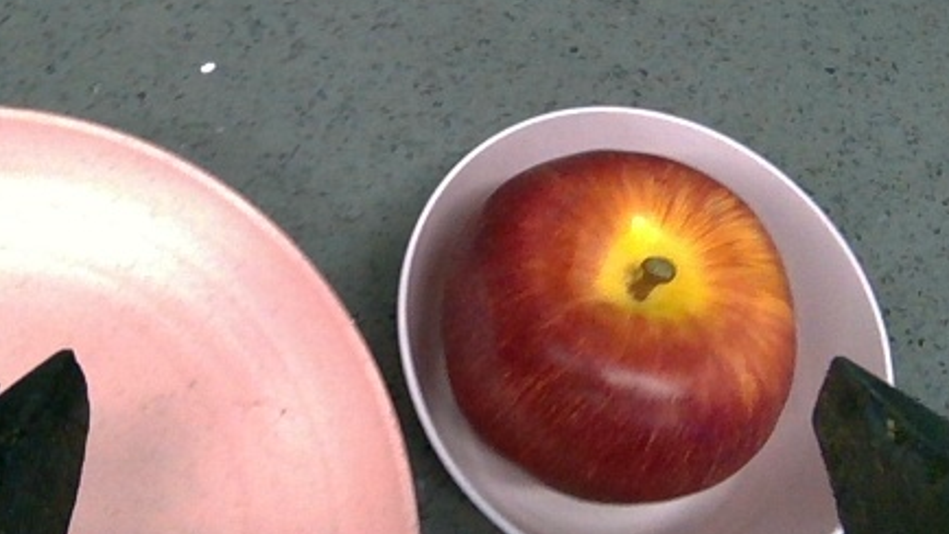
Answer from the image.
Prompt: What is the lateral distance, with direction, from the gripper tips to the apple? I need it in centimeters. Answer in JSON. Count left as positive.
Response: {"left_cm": -4.1}

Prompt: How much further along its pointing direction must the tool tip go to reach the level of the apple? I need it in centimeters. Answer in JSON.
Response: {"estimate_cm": 6.0}

